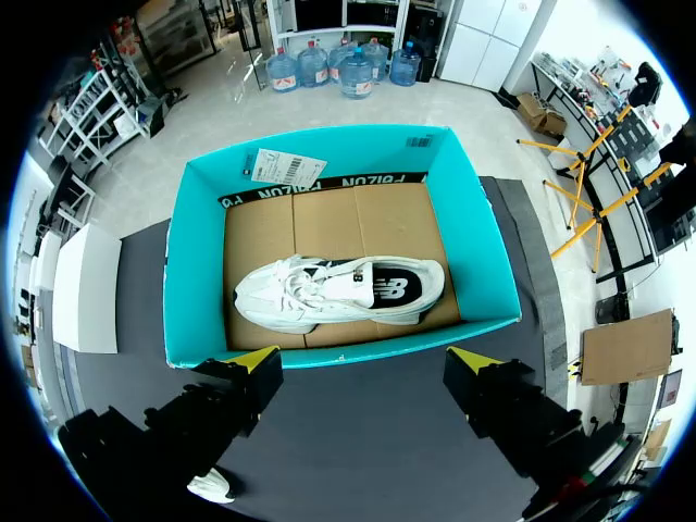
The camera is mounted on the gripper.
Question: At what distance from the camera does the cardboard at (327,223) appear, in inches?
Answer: around 15.1 inches

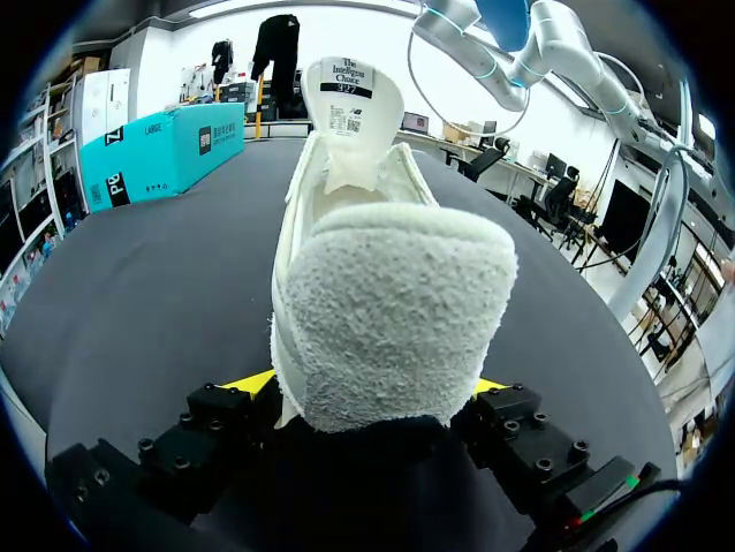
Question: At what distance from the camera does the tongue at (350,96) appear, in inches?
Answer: around 4.6 inches

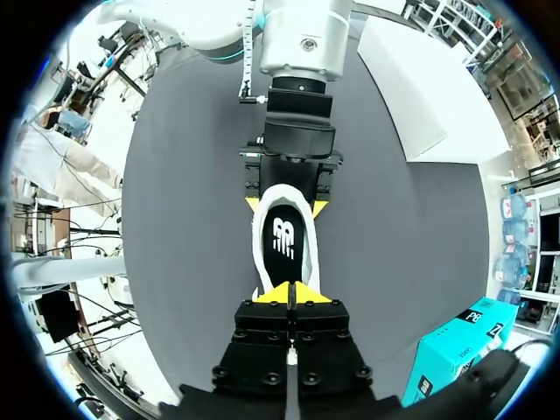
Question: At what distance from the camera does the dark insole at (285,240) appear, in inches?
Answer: around 10.3 inches

